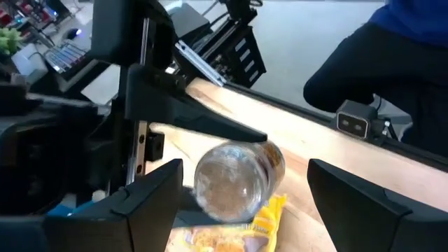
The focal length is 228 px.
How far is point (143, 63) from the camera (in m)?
0.134
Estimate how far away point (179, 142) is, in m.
0.504
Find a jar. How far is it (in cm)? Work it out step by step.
Position in the image: (235, 178)
Edges: (238, 222), (239, 142)
Apparent span = sqrt((239 - 238)^2 + (222 - 142)^2) = 80 px
True span ≈ 3.9 cm
Depth = focal length * true span / apparent span = 228 * 3.9 / 80 = 11.1 cm
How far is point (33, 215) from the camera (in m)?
0.105
